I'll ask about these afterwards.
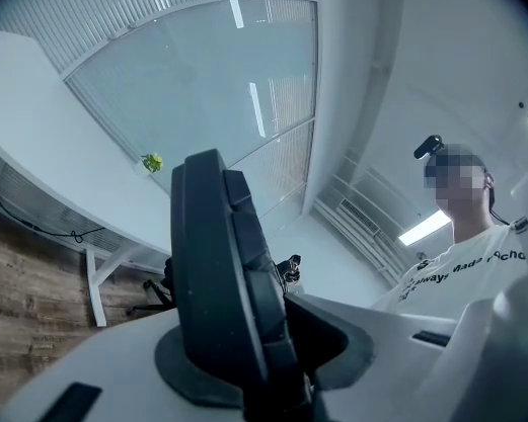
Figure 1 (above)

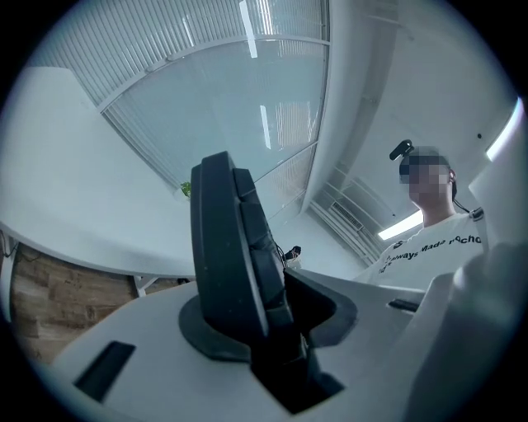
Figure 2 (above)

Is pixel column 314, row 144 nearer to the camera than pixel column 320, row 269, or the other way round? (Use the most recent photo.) pixel column 314, row 144
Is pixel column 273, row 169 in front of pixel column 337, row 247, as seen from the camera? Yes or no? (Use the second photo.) yes
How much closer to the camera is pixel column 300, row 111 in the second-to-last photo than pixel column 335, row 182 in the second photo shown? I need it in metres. 1.45 m
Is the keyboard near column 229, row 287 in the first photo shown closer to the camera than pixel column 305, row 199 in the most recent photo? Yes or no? yes
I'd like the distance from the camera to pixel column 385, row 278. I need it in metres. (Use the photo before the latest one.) 2.55 m
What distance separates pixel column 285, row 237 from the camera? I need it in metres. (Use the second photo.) 3.02 m
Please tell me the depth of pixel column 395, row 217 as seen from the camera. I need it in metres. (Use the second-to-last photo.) 2.24 m
